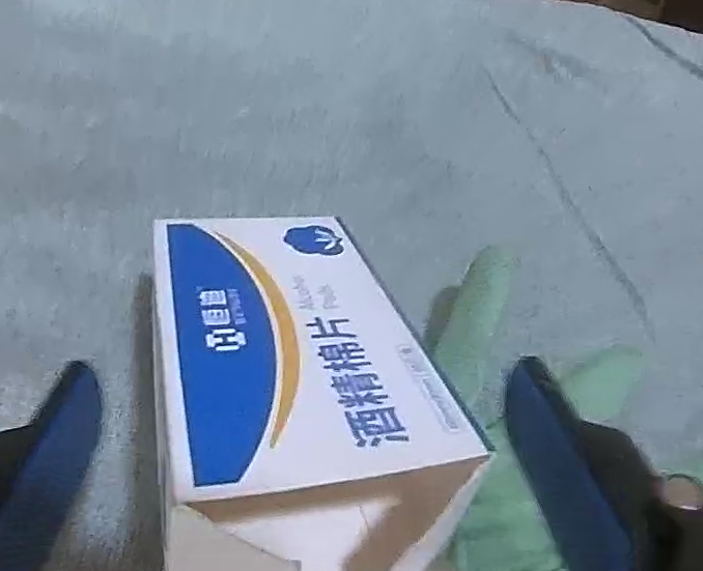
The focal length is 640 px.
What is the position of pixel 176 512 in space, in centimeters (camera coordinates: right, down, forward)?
(-2.6, 3.6, 9.2)

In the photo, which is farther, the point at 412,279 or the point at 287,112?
the point at 287,112

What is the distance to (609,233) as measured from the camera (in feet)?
0.777

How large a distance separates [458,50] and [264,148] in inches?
4.46

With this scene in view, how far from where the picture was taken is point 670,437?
0.184m

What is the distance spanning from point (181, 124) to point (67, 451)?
0.180m

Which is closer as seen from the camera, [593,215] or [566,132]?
[593,215]

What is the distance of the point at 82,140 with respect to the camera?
23.5 centimetres

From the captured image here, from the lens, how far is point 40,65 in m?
0.261

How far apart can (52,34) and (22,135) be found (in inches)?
3.19

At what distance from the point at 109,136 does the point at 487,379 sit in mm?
171

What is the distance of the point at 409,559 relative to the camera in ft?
0.334

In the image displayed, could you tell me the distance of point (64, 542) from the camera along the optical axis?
0.144m

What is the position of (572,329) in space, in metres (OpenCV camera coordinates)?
(0.075, 0.016, 0.207)

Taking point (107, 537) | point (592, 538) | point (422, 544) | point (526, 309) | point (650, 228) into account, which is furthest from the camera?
point (650, 228)

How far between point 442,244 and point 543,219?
0.046 meters

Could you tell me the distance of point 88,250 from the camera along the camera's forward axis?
0.665 feet

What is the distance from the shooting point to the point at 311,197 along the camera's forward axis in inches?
9.13

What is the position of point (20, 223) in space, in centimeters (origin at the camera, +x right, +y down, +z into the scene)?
(-11.8, -2.0, 20.5)

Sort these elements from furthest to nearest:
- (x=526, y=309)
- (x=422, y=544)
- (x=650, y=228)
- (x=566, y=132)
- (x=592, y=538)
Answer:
1. (x=566, y=132)
2. (x=650, y=228)
3. (x=526, y=309)
4. (x=422, y=544)
5. (x=592, y=538)

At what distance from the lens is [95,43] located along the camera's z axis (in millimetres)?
276

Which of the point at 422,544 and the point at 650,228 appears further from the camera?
the point at 650,228

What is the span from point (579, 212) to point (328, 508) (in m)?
0.185
